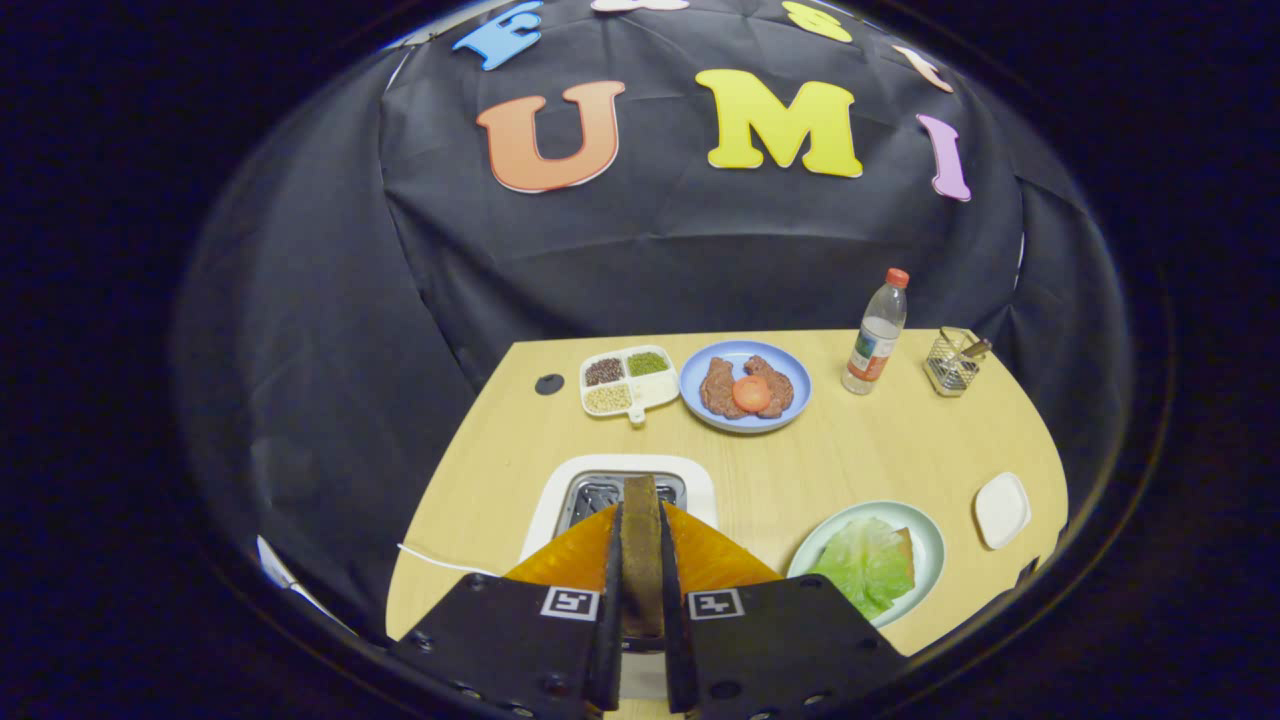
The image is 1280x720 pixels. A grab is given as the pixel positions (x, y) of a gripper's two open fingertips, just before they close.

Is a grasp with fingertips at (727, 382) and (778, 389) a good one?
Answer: Yes

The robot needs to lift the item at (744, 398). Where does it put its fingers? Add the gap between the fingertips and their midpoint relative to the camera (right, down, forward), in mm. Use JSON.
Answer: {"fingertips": [[727, 389], [774, 395]], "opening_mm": 74, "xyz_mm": [153, 45, 472]}

